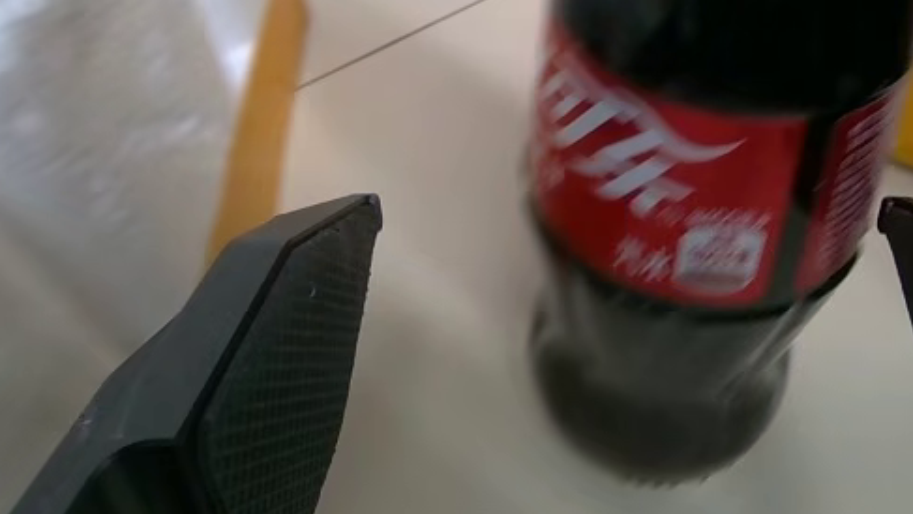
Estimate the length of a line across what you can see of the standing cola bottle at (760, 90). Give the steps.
Real size ≈ 4.4 cm
Endpoints: (543, 61), (892, 109)
Apparent size = √((892 − 543)² + (109 − 61)²) = 352 px
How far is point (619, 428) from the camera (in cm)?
15.5
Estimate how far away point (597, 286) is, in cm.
10.7
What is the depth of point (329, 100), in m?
0.243
